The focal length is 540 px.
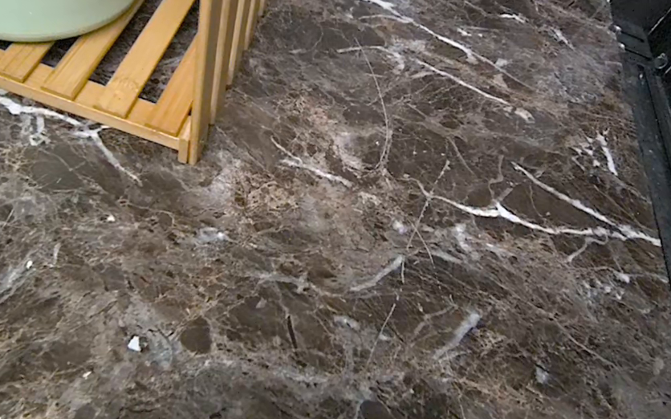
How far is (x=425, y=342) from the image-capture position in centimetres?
31.5

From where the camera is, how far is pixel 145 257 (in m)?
0.290

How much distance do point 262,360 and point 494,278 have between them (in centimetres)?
15.7

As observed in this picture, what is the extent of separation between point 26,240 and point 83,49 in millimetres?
116

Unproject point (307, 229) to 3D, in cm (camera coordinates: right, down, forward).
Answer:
(-1.8, 1.0, 33.0)

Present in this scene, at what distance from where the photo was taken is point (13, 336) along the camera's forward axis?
0.829 ft

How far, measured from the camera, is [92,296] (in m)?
0.273

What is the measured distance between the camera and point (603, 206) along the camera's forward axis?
1.356 ft

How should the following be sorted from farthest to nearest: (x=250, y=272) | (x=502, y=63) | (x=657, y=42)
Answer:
(x=657, y=42)
(x=502, y=63)
(x=250, y=272)

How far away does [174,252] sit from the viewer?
297mm

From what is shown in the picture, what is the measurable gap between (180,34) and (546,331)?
12.04 inches

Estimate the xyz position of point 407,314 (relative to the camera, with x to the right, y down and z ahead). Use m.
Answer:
(0.040, 0.055, 0.320)

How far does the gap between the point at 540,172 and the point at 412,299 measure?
160mm

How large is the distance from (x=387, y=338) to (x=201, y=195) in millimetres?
131

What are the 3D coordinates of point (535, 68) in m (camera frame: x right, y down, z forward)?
(0.178, -0.118, 0.482)

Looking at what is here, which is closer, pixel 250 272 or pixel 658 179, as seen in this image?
pixel 250 272

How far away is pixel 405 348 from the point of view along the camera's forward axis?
309 millimetres

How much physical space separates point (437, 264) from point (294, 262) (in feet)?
0.300

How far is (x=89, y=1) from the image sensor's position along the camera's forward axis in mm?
309

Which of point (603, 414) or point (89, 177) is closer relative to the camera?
point (89, 177)

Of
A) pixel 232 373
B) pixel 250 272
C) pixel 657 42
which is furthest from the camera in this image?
pixel 657 42

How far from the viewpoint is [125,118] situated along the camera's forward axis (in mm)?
309

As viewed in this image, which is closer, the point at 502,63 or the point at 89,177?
the point at 89,177
